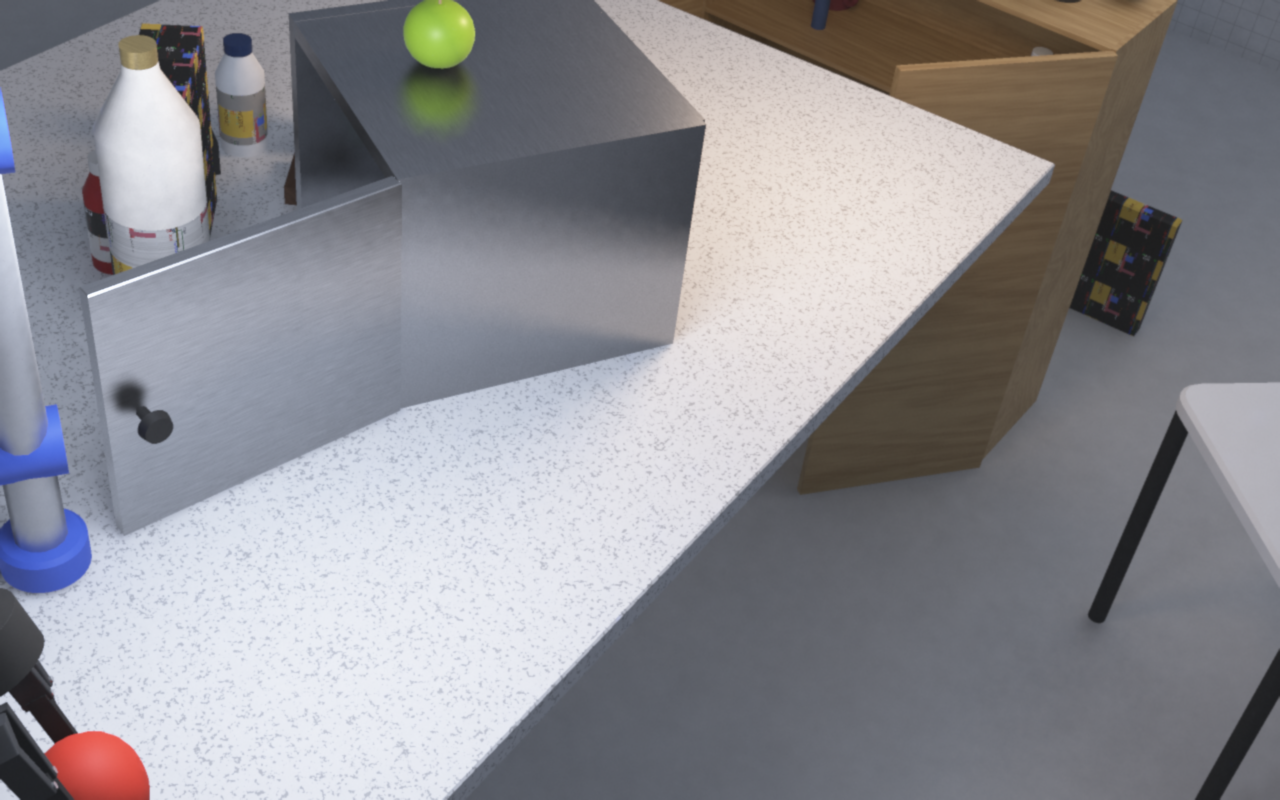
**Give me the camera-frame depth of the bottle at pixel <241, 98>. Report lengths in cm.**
171

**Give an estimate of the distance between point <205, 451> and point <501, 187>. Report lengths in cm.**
33

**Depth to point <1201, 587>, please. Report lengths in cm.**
257

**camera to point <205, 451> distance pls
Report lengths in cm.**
133

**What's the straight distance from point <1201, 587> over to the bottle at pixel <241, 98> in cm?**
170

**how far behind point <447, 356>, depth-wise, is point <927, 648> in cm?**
95

